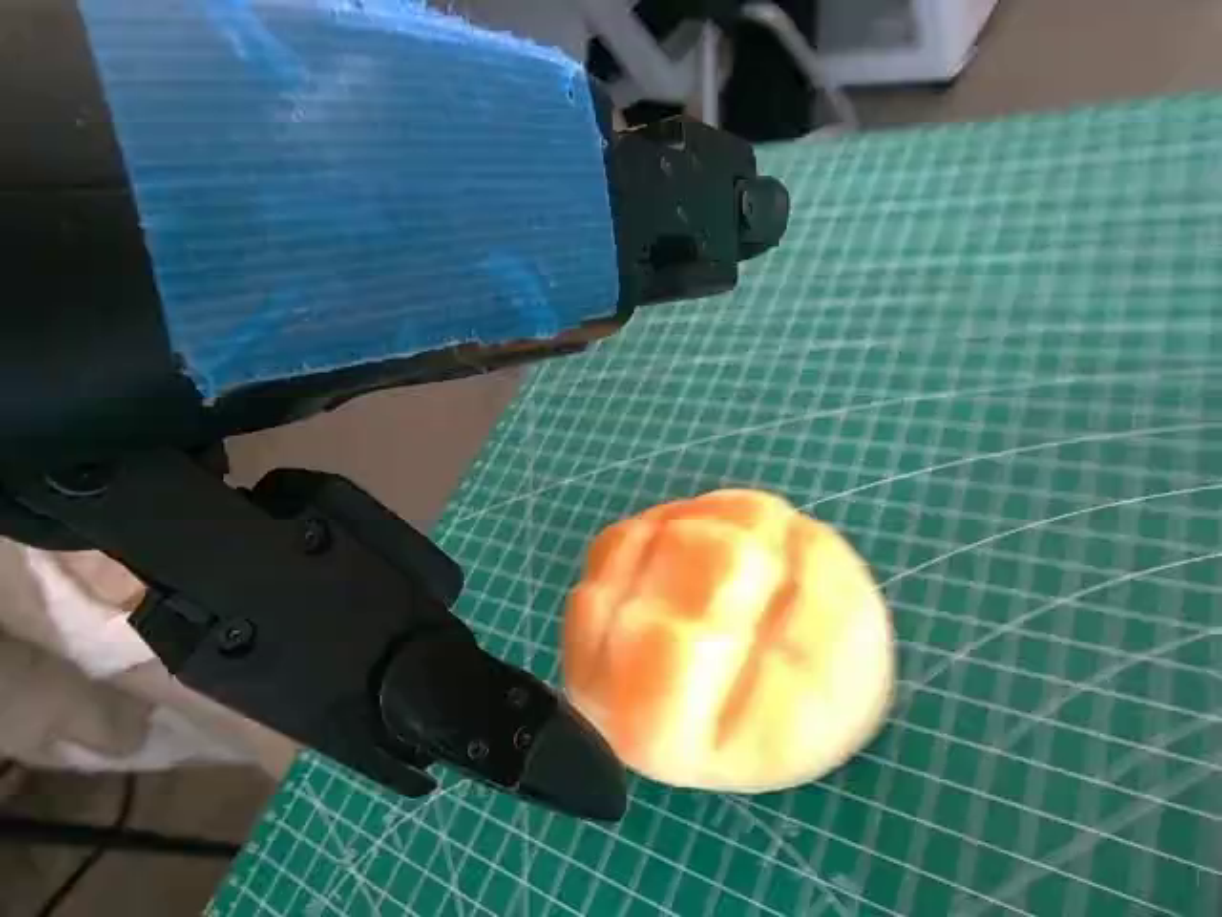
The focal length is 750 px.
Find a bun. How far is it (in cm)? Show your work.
Location: (730, 640)
Edges: (562, 641), (894, 641)
Span in the image = 894 - 562 = 332 px
Actual span ~ 7.5 cm
Distance from the camera = focal length * actual span / span in the image = 750 * 7.5 / 332 = 16.9 cm
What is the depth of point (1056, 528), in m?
0.186
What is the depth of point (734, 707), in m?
0.153
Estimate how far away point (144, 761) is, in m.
0.832
